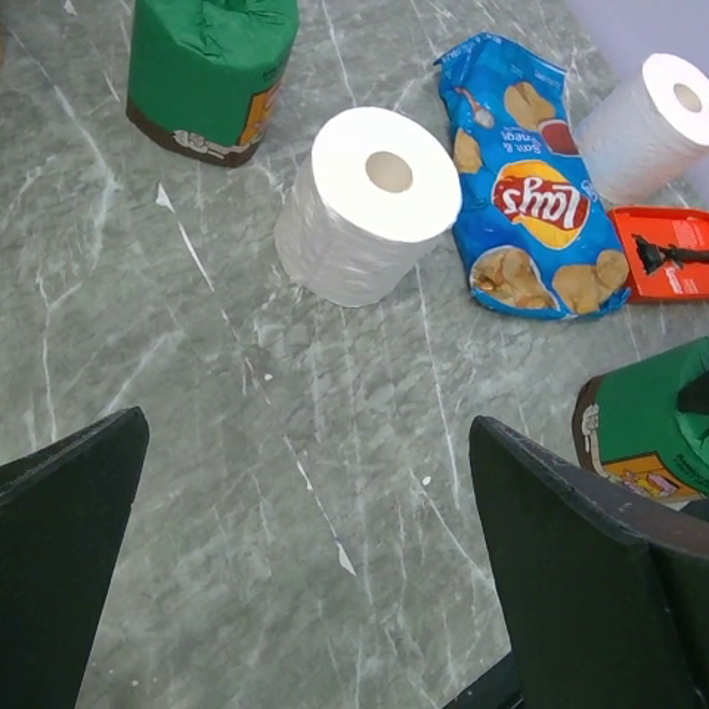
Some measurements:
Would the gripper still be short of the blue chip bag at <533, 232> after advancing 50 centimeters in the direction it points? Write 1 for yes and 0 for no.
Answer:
0
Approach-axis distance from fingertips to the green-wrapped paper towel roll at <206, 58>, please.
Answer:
30.8 centimeters
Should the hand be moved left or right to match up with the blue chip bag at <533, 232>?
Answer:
Right
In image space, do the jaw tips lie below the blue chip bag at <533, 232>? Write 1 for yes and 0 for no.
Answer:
1
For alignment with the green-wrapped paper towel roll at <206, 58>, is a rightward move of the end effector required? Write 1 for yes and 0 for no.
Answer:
0
